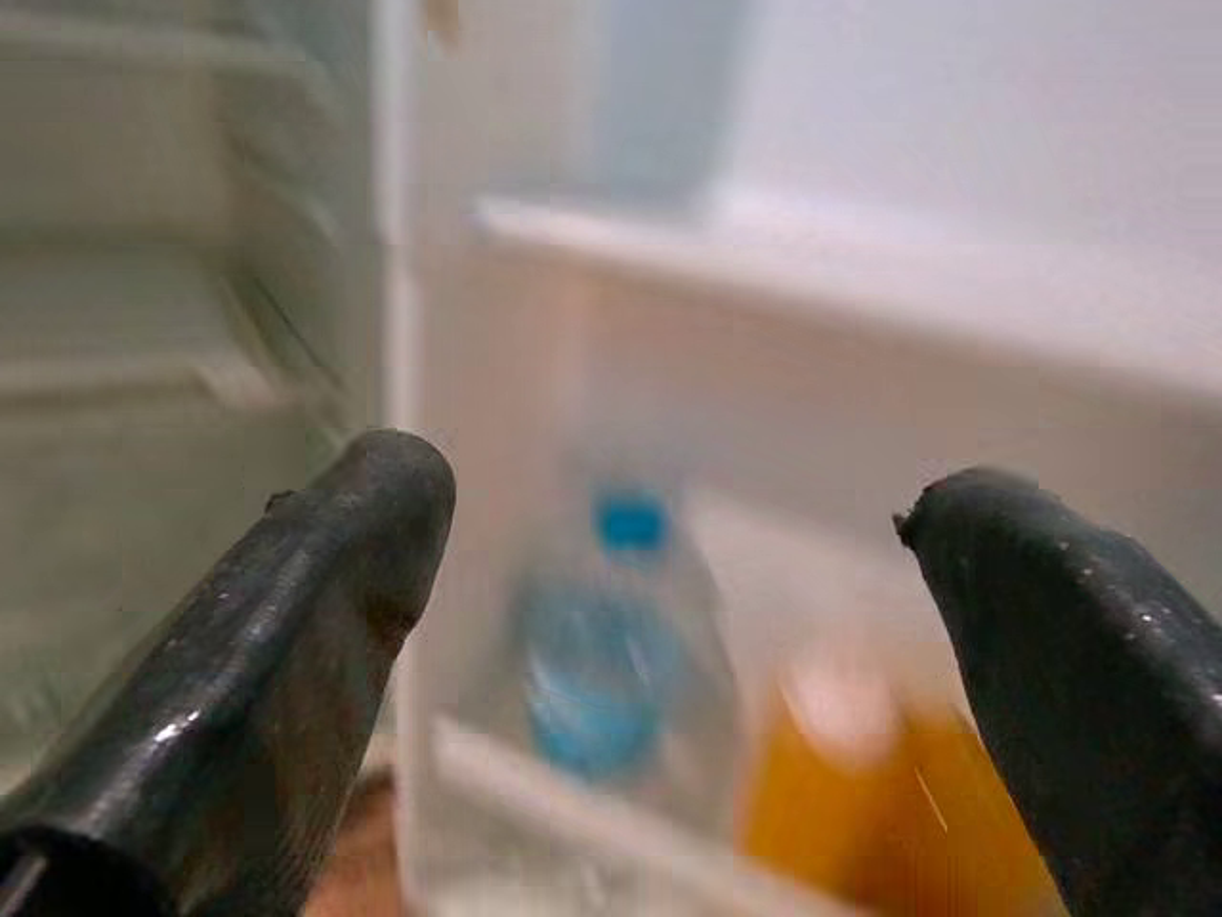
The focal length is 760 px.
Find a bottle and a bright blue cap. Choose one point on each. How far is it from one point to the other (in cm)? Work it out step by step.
Bottle: pixel (625, 667), depth ≈ 29.3 cm
Bright blue cap: pixel (631, 516), depth ≈ 28.2 cm
Offset across the image ≈ 5.9 cm
Depth offset = 29.3 - 28.2 = 1.1 cm
Total distance = √(offset across the image² + depth offset²) = √(5.9² + 1.1²) = 6.0 cm
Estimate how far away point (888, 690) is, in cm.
25.5
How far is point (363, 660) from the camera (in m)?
0.075
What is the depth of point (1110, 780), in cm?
6.6
